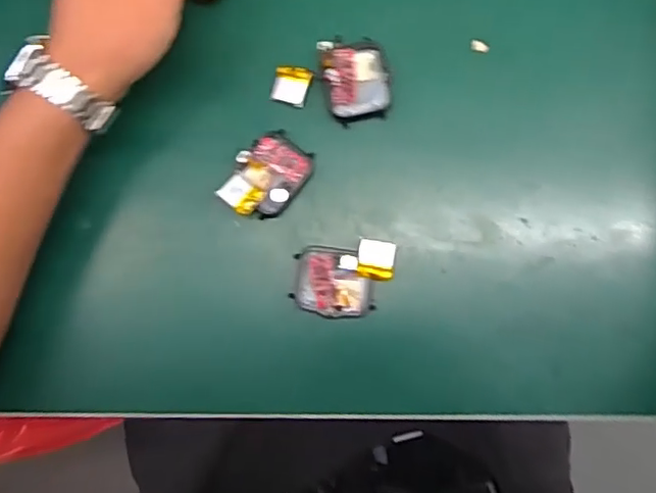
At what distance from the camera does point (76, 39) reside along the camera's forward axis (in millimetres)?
279

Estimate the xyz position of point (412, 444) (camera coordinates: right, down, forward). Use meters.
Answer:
(0.070, 0.166, 0.503)

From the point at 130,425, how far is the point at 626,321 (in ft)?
1.486

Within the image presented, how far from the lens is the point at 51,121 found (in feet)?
0.934

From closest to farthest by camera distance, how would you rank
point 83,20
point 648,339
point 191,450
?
point 83,20
point 648,339
point 191,450

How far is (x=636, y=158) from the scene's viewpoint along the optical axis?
335mm

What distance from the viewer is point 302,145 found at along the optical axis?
1.142 feet

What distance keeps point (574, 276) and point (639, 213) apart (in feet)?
0.161

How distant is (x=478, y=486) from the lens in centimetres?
44.4

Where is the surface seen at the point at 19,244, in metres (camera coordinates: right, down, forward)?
(-0.166, -0.001, 0.307)

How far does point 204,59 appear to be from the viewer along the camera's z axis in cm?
35.5

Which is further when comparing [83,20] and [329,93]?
[329,93]

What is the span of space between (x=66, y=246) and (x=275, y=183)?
0.131 m

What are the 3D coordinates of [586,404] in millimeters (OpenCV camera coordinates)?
(142, 87, 336)

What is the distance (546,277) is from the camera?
34.0 cm

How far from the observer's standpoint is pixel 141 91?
345 millimetres

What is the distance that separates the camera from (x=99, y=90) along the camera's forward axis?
291 millimetres

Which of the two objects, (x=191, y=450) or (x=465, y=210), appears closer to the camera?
(x=465, y=210)

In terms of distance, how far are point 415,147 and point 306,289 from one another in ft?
0.345

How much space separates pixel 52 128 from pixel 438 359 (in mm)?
246

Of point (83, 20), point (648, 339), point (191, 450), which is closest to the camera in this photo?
point (83, 20)

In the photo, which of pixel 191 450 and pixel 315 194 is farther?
pixel 191 450

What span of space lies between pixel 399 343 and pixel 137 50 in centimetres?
21.7
